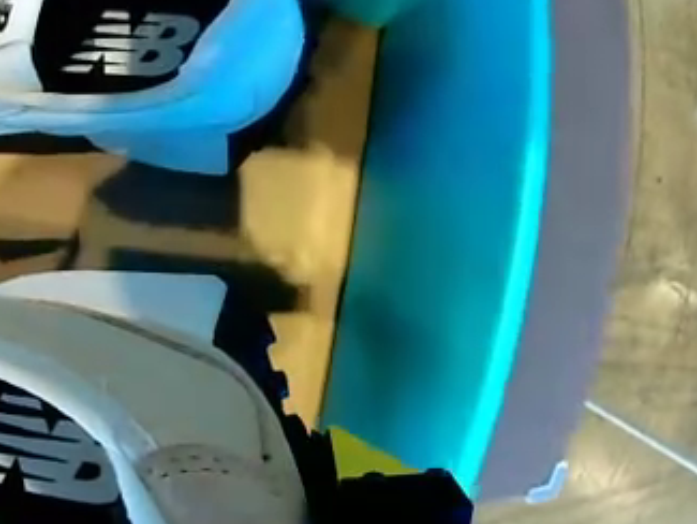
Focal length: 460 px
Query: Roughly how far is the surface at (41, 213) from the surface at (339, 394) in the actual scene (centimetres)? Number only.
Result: 18.5
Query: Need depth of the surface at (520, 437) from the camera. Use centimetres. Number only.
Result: 32.7
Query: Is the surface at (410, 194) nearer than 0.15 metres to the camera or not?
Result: no
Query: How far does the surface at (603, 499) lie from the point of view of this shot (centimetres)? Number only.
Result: 171.8
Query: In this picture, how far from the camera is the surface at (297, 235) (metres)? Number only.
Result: 0.239
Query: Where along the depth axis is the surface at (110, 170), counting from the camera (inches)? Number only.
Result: 8.1
